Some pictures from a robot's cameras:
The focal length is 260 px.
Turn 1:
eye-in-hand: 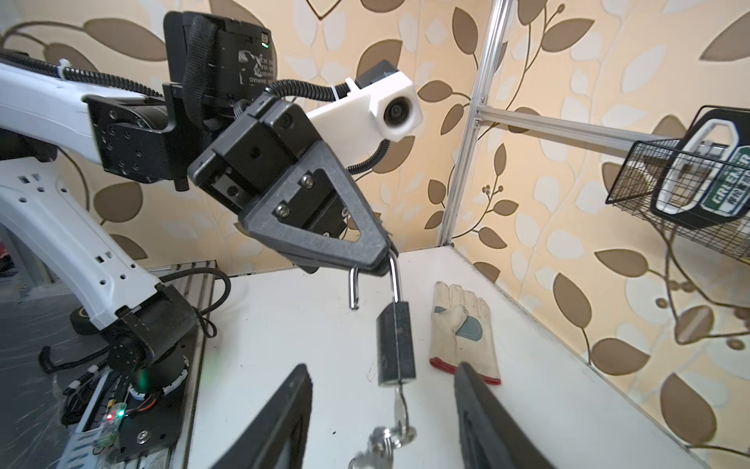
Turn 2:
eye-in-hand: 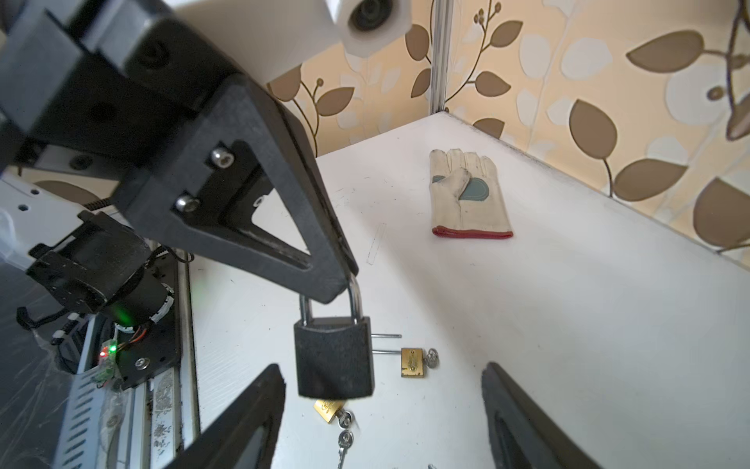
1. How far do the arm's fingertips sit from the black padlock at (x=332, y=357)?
2.2 cm from the fingertips.
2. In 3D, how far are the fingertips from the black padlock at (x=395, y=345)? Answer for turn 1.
Around 1.3 cm to the black padlock at (x=395, y=345).
